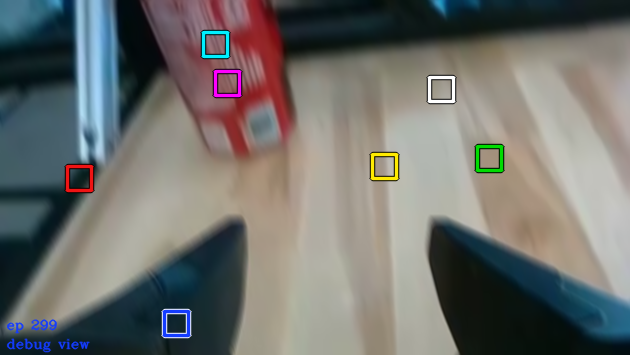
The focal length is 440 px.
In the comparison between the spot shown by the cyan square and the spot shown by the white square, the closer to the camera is the spot shown by the cyan square.
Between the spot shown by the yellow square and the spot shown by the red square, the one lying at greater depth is the spot shown by the red square.
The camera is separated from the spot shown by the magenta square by 0.230 metres.
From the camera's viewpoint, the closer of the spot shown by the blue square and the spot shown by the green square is the spot shown by the blue square.
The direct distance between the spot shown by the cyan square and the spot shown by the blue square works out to 0.178 metres.
